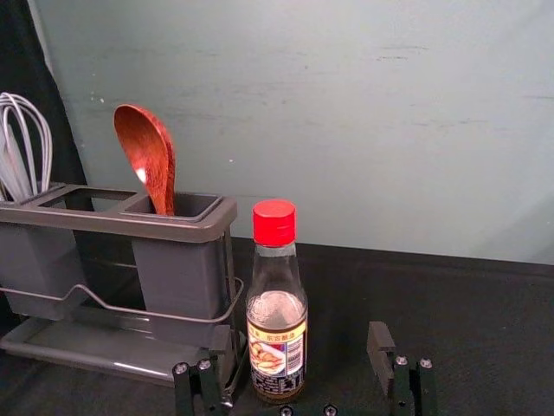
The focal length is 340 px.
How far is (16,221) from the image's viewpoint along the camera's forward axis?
25.9 cm

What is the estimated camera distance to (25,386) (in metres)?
0.30

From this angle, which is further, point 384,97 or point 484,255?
point 484,255

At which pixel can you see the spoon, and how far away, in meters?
(148, 154), 0.268 meters

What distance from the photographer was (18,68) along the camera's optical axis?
0.77 metres

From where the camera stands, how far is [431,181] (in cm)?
75.0

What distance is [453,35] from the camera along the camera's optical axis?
0.64 m

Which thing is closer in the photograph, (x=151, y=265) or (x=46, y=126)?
(x=151, y=265)

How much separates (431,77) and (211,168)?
522mm

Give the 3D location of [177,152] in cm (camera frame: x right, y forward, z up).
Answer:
(-24.6, 84.3, 13.8)

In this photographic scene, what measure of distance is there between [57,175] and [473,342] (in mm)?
951

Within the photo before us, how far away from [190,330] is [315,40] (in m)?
0.61

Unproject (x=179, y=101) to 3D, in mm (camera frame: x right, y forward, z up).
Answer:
(-225, 790, 249)

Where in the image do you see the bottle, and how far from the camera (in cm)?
[279,325], 24.0 cm

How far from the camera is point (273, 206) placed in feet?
0.76

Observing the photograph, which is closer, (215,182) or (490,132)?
(490,132)

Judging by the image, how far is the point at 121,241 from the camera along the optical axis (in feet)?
1.83

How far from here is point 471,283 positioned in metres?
0.42

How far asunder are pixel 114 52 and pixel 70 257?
63.4 centimetres
